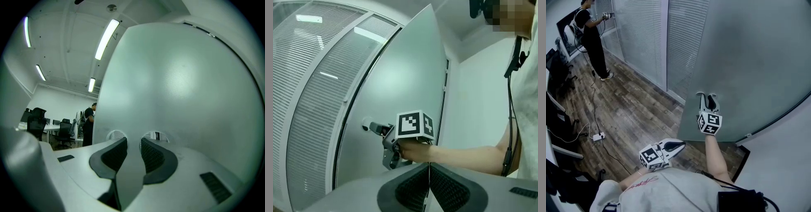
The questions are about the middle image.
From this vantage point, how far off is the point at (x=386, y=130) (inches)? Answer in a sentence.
The point at (x=386, y=130) is at a depth of 9.8 in.

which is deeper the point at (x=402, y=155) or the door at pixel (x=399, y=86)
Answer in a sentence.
Of the point at (x=402, y=155) and the door at pixel (x=399, y=86), the camera is farther from the door at pixel (x=399, y=86).

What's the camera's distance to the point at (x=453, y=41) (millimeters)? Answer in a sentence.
From the lens, the point at (x=453, y=41) is about 1532 mm away.

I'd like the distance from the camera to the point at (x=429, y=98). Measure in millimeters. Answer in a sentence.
The point at (x=429, y=98) is at a depth of 937 mm.

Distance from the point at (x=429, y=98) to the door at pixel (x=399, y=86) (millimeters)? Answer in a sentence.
The 3D distance between the door at pixel (x=399, y=86) and the point at (x=429, y=98) comes to 338 mm.

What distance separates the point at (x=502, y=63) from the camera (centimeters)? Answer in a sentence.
The point at (x=502, y=63) is at a depth of 62.3 cm.

